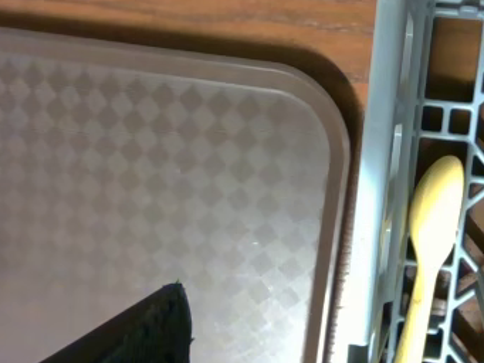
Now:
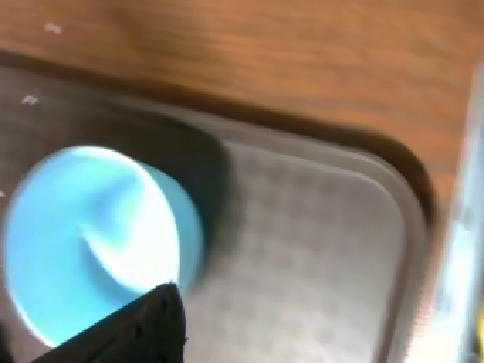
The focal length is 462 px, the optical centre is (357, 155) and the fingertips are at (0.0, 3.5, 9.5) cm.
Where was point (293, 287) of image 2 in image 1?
[226, 219]
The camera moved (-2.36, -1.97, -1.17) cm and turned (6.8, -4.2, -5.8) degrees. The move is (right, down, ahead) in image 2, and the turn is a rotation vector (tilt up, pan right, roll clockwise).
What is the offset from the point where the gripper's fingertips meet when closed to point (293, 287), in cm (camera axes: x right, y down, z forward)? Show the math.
Same point in image 1: (226, 219)
Lens distortion: small
With the camera's turn undone = (226, 219) rotated by (-6.8, 4.2, 5.8) degrees = (251, 262)
Parallax in x = 251 - 293 = -42 px
Pixels from centre = 251 - 357 = -106 px
Depth = (focal length · move right - pixels from centre · move ahead) / parallax = (462 · (-2.36) - (-106) · (-1.17)) / (-42) = (-1090.32 - 124.02) / (-42) = -1214.34 / (-42) = 28.9 cm
Right of the camera = (x - centre x) · depth / focal length = (293 - 357) · 28.9 / 462 = -4.0 cm
Down from the camera = (y - centre y) · depth / focal length = (287 - 155) · 28.9 / 462 = 8.3 cm
From the fingertips = (right, down, depth) - fingertips = (-4.0, 8.3, 28.9) - (0.0, 3.5, 9.5) = (-4.0, 4.8, 19.4) cm
Between the fingers? no
